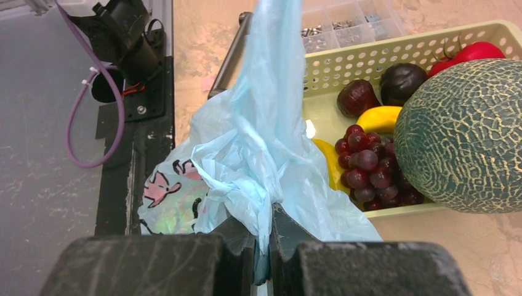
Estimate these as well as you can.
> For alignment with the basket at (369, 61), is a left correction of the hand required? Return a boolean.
False
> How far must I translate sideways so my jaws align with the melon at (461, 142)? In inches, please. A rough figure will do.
5 inches to the right.
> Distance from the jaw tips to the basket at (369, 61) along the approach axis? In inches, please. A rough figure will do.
10 inches.
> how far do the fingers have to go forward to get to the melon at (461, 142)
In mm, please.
40 millimetres.
